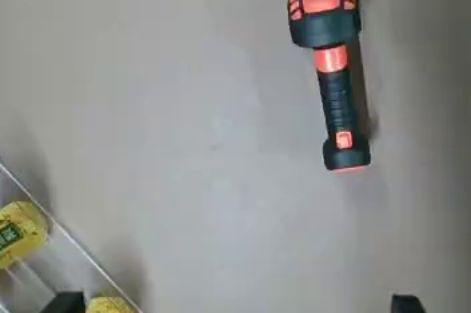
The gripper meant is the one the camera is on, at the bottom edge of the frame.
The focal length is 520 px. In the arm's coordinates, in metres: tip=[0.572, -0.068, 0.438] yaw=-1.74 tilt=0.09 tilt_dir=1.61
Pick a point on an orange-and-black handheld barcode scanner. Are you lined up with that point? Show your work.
Orange-and-black handheld barcode scanner: at (324, 19)
Going straight down, the gripper lands at: (301, 123)
Error right in the image ≈ 0.026 m
Error up in the image ≈ 0.110 m
Image right, in the arm's axes = (cos(yaw), sin(yaw)) = (cos(-1.74), sin(-1.74)) = (-0.168, -0.986)
Image up, in the arm's axes = (-sin(yaw), cos(yaw)) = (0.986, -0.168)
Move = error right · image right + error up · image up = 0.026 · (-0.168, -0.986) + 0.110 · (0.986, -0.168) = (0.104, -0.044) m
Target = tip + move = (0.572, -0.068) + (0.104, -0.044) = (0.676, -0.112) m
Length of the move = √(0.104² + (-0.044)²) = 0.113 m
Lined up (within 0.02 m)? 0.113 ≥ 0.02, so no
